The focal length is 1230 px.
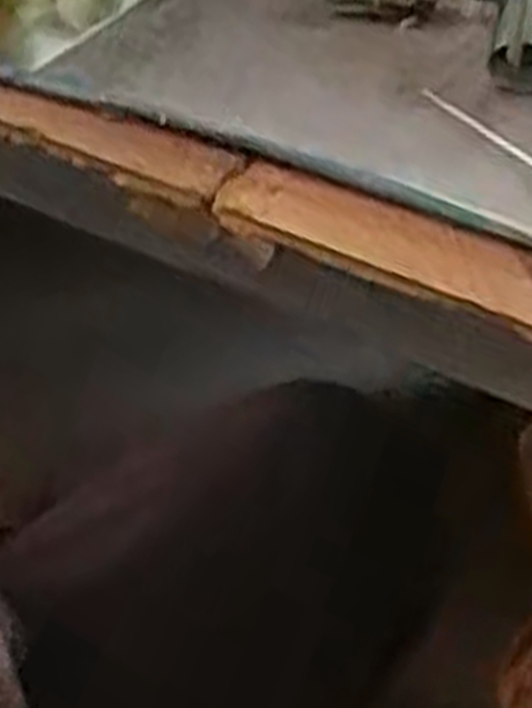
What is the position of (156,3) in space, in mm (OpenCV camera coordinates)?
(-52, -166, 590)

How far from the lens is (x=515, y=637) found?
98.9 cm

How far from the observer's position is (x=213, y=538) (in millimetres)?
1193

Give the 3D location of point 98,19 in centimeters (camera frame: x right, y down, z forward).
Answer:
(-7.5, -15.0, 55.6)

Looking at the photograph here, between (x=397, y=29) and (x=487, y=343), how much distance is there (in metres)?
0.21

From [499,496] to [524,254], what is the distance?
584 mm

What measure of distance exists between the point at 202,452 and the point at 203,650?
189 mm

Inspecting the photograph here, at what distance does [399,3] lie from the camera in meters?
0.59

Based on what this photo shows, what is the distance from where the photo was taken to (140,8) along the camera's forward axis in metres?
0.59

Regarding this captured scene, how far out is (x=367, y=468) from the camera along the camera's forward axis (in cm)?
113.8

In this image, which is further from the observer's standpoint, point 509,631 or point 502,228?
point 509,631

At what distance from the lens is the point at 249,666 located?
3.736 ft

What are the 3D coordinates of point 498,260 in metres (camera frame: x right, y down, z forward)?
(0.084, -0.034, 0.453)

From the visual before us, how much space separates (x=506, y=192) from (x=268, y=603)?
752 mm

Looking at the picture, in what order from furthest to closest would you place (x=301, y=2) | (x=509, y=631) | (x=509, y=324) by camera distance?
(x=509, y=631) → (x=301, y=2) → (x=509, y=324)

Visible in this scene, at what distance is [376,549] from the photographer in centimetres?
111.6

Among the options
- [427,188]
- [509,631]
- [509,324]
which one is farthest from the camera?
[509,631]

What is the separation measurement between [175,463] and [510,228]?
777 millimetres

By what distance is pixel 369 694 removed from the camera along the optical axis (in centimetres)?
107.3

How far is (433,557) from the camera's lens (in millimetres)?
1068

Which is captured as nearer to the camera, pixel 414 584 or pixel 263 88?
pixel 263 88

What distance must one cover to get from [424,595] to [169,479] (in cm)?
28.0

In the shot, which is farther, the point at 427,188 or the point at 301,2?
the point at 301,2
